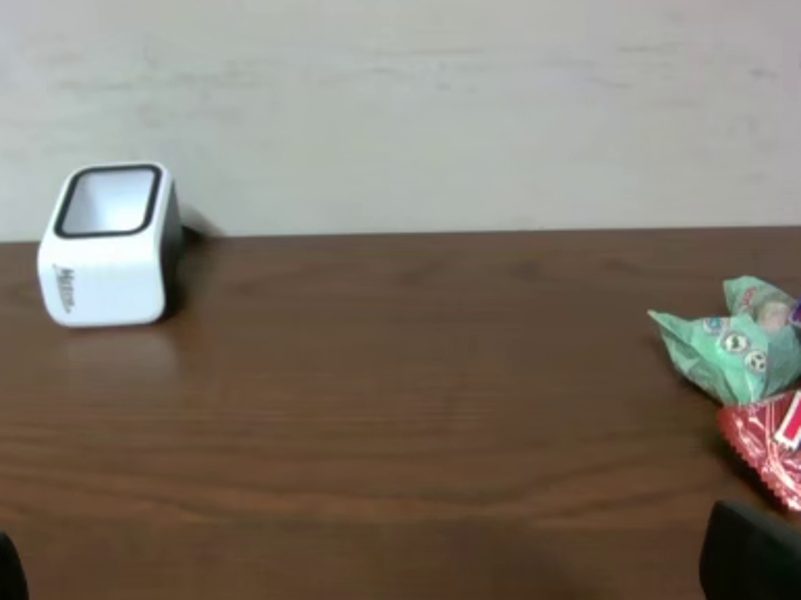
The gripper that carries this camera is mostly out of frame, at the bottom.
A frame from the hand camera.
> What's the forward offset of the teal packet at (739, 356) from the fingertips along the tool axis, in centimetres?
~25.7 centimetres
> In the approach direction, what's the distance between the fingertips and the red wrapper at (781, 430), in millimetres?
~192 millimetres
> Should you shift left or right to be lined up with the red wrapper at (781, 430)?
Right
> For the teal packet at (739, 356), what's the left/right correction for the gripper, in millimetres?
214 millimetres to the right
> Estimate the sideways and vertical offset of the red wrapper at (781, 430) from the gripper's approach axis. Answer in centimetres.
20.1 centimetres to the right, 9.9 centimetres down
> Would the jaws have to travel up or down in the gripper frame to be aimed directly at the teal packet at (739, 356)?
Down
